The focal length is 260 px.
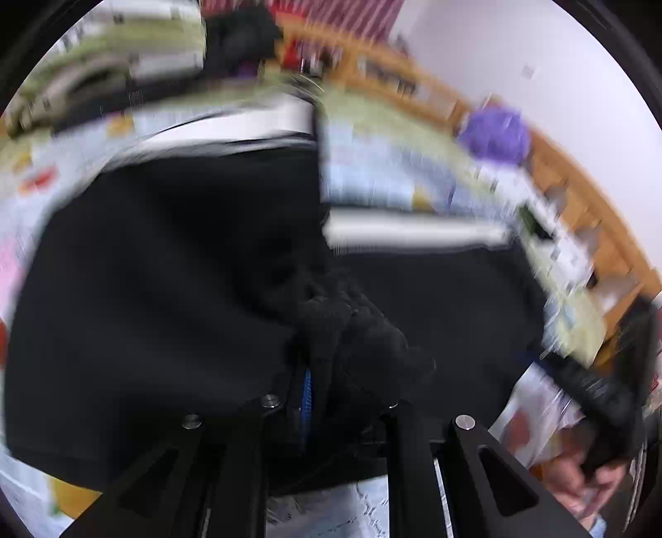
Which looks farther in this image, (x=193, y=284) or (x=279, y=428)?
(x=193, y=284)

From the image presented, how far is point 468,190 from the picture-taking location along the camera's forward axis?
0.54 m

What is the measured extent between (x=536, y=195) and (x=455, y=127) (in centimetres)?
57.1

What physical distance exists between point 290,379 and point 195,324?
0.09 metres

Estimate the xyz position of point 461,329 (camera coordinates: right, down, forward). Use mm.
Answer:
(140, 44, 237)

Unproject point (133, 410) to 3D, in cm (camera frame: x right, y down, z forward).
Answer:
(-10.4, 6.6, 9.5)

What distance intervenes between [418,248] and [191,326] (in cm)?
24.1

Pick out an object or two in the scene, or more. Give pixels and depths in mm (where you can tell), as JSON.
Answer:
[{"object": "black cloth", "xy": [165, 269], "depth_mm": 143}, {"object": "pants", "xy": [364, 331]}]

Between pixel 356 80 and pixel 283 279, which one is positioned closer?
pixel 283 279

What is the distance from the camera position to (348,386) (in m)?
0.09

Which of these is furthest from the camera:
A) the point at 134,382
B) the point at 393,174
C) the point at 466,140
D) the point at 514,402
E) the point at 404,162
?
the point at 466,140

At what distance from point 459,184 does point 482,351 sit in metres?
0.47

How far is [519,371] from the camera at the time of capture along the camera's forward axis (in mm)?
236

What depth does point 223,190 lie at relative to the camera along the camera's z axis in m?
0.15

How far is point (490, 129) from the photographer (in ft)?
2.81

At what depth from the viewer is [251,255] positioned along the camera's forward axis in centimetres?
15.9

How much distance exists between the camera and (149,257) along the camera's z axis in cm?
14.1

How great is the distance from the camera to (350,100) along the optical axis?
685 mm
